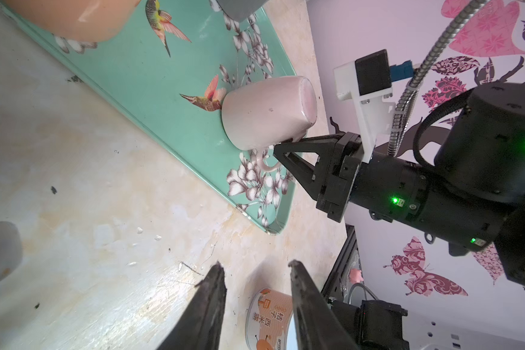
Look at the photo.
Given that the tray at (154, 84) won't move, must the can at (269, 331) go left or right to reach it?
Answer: left
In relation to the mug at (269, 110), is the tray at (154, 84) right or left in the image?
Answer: left
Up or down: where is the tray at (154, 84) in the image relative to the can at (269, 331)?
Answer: up
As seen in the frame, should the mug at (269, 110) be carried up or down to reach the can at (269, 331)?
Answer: down
